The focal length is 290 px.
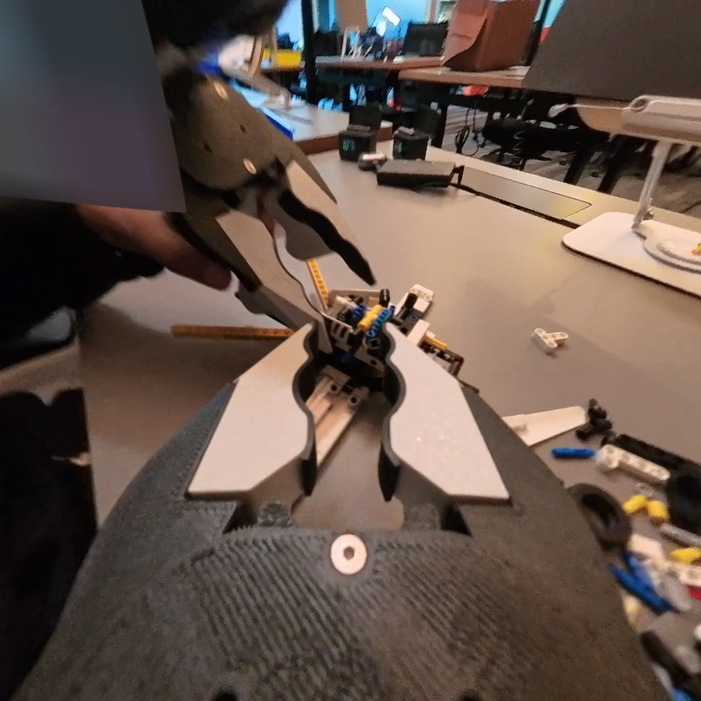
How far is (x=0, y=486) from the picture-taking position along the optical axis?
188mm

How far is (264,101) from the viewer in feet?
3.594

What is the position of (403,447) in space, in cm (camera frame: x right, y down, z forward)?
(1.3, 2.4, 7.3)

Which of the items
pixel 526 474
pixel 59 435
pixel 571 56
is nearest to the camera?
pixel 526 474

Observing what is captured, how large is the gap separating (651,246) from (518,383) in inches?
12.20

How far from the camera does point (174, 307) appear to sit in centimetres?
29.8

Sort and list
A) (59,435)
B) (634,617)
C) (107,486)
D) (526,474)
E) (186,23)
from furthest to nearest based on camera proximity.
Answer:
(59,435), (107,486), (634,617), (186,23), (526,474)

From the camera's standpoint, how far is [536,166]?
2.863m

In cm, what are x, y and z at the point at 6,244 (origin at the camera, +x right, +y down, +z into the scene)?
(-22.0, -6.8, 18.9)

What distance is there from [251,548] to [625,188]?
3.647 m

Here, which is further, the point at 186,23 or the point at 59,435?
the point at 59,435

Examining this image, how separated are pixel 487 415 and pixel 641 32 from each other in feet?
1.406

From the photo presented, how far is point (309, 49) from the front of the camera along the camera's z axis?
124.4 cm

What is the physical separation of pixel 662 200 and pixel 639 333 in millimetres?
3214

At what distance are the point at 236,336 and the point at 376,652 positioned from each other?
0.251 metres

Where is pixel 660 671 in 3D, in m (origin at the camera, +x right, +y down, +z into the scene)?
(0.124, 0.128, 0.117)

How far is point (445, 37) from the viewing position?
2295 millimetres

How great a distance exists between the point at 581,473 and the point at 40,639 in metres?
0.312

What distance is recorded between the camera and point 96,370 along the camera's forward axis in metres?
0.242

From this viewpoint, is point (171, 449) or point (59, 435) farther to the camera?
point (59, 435)

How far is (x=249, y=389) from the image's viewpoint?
0.298ft

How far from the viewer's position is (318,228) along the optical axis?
0.710 feet

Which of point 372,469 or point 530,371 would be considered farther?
point 530,371
